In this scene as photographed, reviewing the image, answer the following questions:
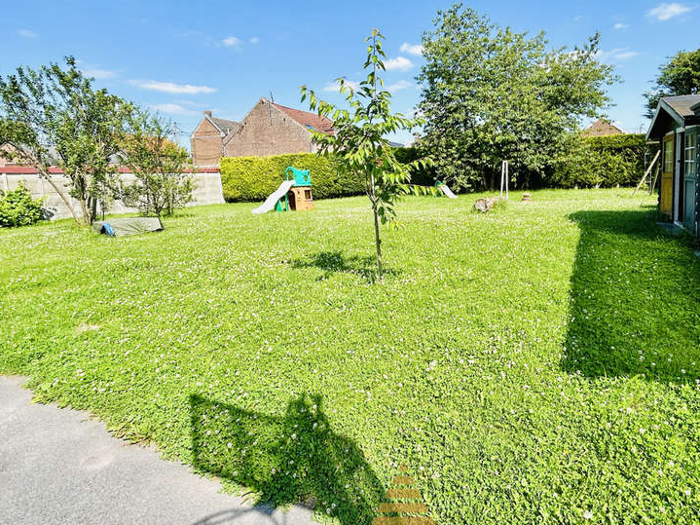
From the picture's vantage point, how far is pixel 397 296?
17.1ft

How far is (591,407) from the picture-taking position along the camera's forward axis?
269 cm

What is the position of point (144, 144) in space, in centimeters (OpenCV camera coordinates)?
(-737, -441, 1564)

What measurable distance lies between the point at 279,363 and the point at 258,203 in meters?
21.5

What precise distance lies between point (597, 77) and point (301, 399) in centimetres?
2688

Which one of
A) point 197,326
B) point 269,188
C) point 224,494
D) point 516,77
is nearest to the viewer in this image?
point 224,494

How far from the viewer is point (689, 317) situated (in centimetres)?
371

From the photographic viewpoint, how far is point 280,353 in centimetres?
410

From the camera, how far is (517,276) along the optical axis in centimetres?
548

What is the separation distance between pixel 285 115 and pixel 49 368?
31192 mm

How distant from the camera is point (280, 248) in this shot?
8.92 meters

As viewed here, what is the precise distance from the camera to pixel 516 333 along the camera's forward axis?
12.7 ft

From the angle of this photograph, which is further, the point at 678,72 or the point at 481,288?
the point at 678,72

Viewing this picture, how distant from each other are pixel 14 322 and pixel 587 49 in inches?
1124

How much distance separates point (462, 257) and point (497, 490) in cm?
488

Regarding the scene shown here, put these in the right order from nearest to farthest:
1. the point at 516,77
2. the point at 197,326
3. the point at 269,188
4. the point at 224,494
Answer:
1. the point at 224,494
2. the point at 197,326
3. the point at 516,77
4. the point at 269,188

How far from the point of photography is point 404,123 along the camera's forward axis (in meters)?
4.91

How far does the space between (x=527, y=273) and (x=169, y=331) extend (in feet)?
15.2

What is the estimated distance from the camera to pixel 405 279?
5919 millimetres

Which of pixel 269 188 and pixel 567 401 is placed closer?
pixel 567 401

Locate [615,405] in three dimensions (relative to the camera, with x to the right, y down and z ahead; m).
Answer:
(1.85, 0.99, 2.66)

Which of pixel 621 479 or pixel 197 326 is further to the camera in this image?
pixel 197 326

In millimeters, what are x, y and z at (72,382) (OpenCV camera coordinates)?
(-2475, 1059, 4181)
